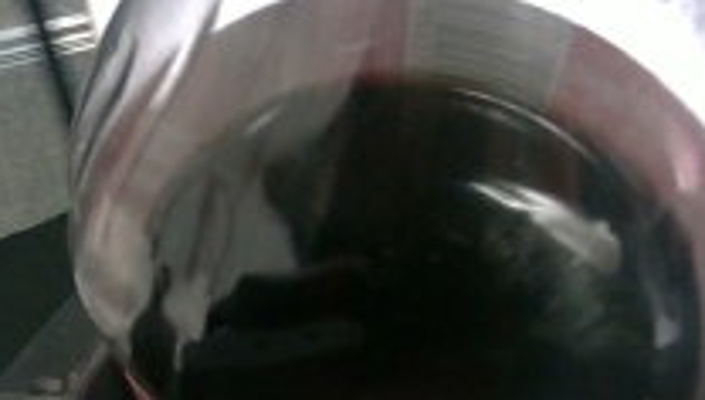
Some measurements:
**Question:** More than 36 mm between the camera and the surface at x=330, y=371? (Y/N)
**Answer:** Y

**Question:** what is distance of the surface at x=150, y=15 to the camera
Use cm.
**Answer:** 6.5

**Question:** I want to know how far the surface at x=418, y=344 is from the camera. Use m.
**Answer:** 0.060

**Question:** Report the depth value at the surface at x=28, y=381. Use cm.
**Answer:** 7.2

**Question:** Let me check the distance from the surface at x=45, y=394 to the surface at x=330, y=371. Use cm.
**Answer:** 3.0

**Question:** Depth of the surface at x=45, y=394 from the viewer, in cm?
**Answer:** 7.0

